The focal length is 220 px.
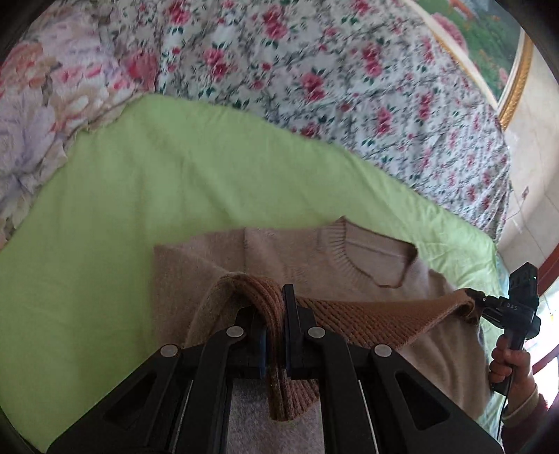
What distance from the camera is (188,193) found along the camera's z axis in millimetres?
198

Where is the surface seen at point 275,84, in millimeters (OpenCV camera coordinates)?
(0, -214, 254)

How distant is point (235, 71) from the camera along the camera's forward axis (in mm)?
242

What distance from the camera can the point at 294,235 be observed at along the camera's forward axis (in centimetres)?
21.8

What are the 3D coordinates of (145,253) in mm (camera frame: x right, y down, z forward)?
(-107, 16, 154)

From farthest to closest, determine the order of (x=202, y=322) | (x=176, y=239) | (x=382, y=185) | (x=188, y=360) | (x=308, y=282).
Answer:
1. (x=382, y=185)
2. (x=308, y=282)
3. (x=176, y=239)
4. (x=202, y=322)
5. (x=188, y=360)

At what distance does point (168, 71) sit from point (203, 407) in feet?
1.244

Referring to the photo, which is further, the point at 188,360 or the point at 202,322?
the point at 202,322

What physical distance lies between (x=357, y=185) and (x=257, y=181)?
16.8cm

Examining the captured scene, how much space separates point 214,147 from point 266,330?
0.736ft

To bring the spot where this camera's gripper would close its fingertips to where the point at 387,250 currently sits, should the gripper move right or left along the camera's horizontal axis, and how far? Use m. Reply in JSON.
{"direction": "right", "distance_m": 0.158}

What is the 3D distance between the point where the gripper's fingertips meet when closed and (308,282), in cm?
7.3

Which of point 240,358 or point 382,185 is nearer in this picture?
point 240,358

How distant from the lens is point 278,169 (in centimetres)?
26.2

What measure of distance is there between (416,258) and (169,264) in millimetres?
332

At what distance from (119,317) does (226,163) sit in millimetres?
192

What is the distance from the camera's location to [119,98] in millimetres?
204

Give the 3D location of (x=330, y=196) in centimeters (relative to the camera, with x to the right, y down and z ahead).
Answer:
(7.4, -5.1, 28.0)

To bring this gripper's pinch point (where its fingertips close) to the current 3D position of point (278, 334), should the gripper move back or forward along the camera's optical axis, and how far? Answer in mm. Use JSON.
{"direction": "back", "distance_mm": 50}

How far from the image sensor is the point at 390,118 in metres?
0.295

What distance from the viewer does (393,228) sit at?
31.4cm

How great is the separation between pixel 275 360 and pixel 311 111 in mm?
332

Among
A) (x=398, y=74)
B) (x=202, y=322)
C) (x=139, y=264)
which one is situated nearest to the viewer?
(x=202, y=322)

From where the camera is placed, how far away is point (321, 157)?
0.307 m

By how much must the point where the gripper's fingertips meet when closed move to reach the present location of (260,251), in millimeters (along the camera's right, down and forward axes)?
(-13, -20, 53)

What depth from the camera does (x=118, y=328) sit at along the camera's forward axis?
0.113 metres
